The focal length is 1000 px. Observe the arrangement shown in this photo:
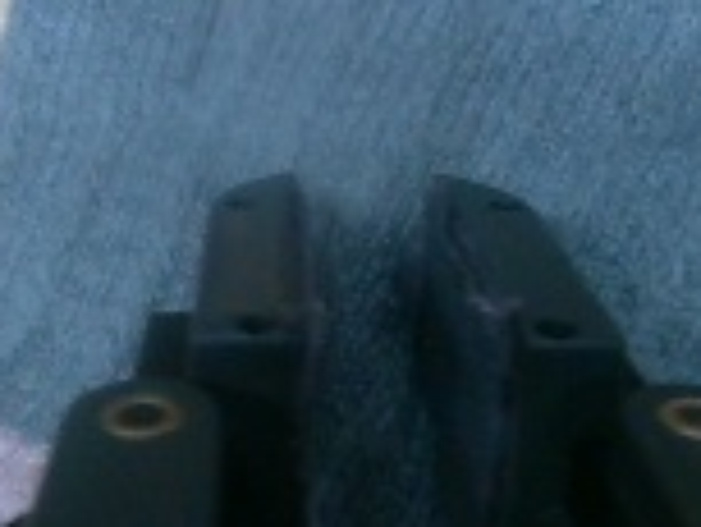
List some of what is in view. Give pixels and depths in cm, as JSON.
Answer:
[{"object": "grey glove", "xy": [579, 16], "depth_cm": 10.4}]

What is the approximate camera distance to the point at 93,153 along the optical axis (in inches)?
4.24

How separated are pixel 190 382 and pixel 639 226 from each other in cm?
4.9

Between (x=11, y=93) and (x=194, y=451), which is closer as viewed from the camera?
(x=194, y=451)

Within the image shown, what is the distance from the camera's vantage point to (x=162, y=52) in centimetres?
11.3

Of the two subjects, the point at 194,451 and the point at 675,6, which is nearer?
the point at 194,451

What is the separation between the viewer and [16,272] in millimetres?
103

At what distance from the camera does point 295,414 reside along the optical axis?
0.244ft

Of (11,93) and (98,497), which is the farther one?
(11,93)

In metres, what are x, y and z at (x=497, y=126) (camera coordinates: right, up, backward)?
(0.015, 0.014, -0.103)

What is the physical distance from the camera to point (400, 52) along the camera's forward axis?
10.7 cm

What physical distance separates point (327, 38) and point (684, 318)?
0.047 metres

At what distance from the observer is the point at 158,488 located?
0.205 ft

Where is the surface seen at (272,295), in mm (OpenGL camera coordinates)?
(-6, -2, -79)

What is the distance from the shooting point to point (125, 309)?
0.331 feet

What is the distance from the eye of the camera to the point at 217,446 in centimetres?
6.7

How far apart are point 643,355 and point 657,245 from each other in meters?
0.011
